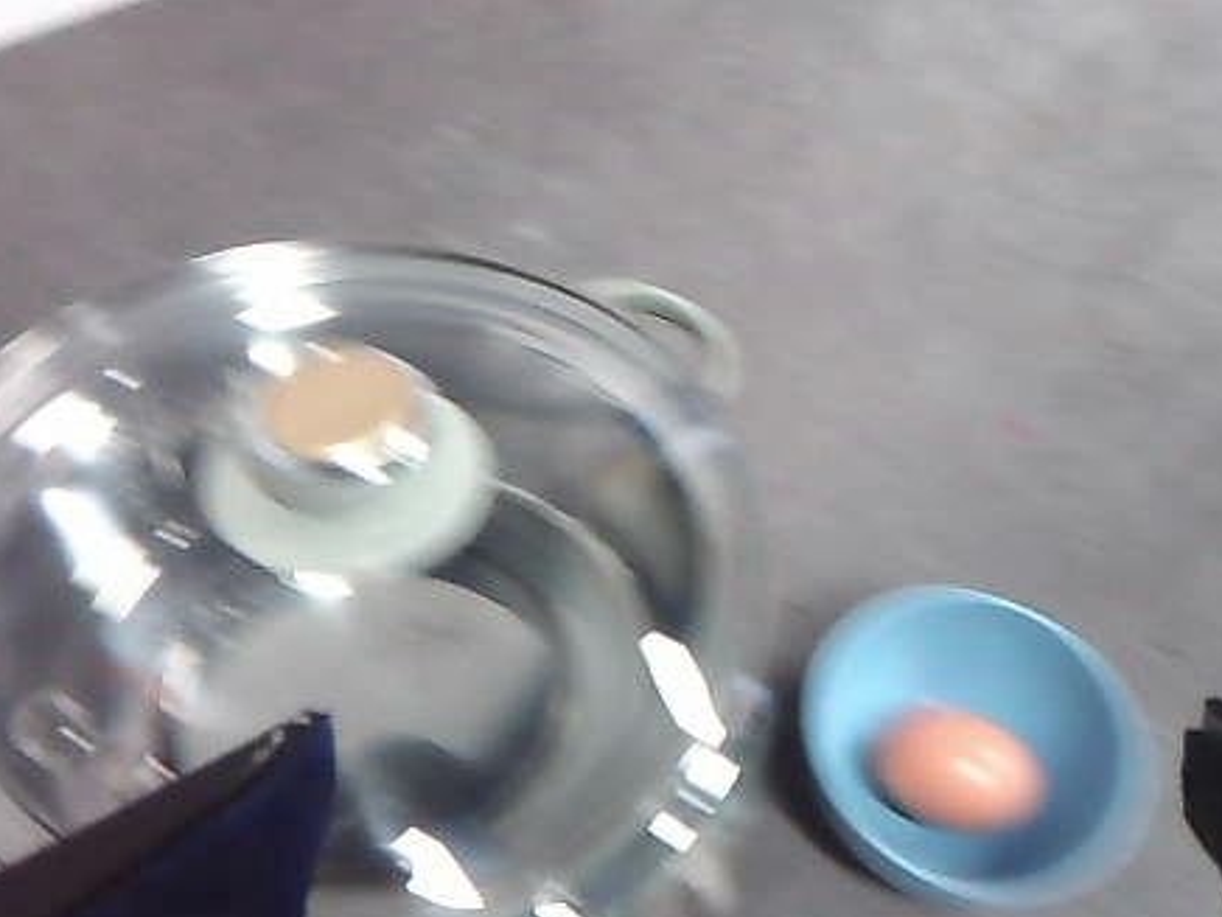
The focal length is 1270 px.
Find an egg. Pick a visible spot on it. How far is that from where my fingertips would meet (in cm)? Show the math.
Where the fingertips would meet: pixel (765, 746), depth: about 13.3 cm
Egg: pixel (954, 766), depth: about 47.5 cm
Ahead = object depth - fingertip depth = 47.5 - 13.3 = 34.2 cm
Right of the fingertips: about 7.0 cm
Down from the fingertips: about 7.7 cm
Total distance = sqrt(ahead^2 + right^2 + down^2) = sqrt(34.2^2 + 7.0^2 + 7.7^2) = 35.7 cm
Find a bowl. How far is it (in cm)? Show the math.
Location: (833, 716)
Opposite edges: (800, 745), (1150, 745)
Size in the image = 1150 - 800 = 350 px
Physical size: about 13.0 cm
Depth = focal length * physical size / size in the image = 1270 * 13.0 / 350 = 47.2 cm
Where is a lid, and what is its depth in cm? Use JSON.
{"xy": [105, 570], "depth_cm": 36.5}
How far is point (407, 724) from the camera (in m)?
0.456
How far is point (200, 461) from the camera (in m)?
0.392
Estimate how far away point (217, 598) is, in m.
0.412
